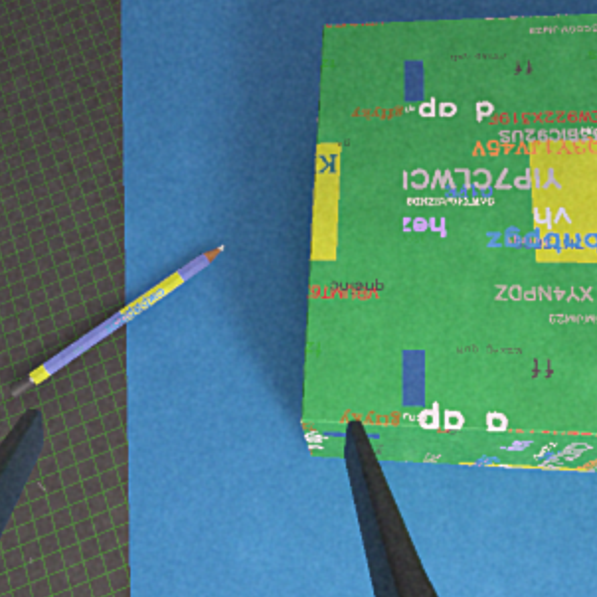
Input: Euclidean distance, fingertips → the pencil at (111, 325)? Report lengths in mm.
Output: roughly 210 mm
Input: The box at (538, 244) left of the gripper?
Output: No.
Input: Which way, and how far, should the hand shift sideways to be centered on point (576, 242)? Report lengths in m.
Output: It comes to 0.150 m to the right.
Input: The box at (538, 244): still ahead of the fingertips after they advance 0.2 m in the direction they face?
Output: No.
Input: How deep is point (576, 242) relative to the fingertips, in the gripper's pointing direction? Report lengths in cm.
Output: 12.0 cm along the approach axis.
